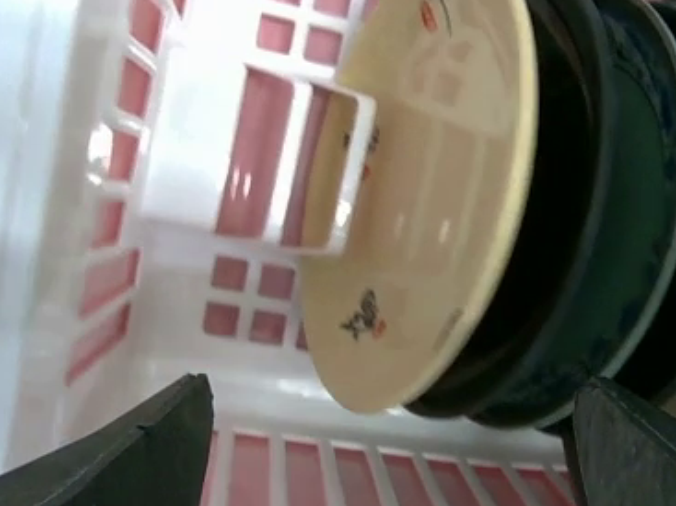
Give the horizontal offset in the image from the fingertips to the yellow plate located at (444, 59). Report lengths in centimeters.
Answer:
right 1.6 centimeters
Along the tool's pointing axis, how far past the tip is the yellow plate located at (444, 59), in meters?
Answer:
0.120 meters
